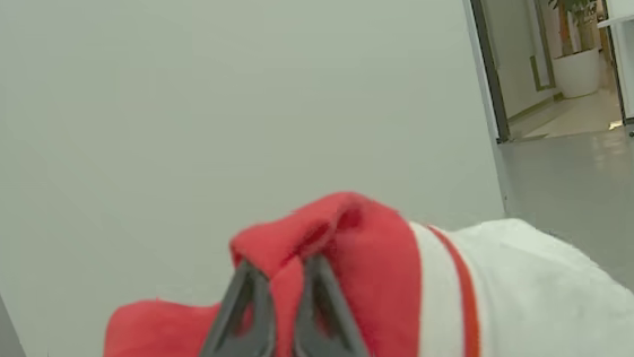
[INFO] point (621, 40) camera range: 378.6 centimeters
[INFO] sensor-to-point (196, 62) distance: 66.5 centimeters
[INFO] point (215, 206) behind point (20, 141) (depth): 15.7 centimeters
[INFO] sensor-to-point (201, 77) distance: 66.8 centimeters
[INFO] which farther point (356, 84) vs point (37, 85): Point (356, 84)
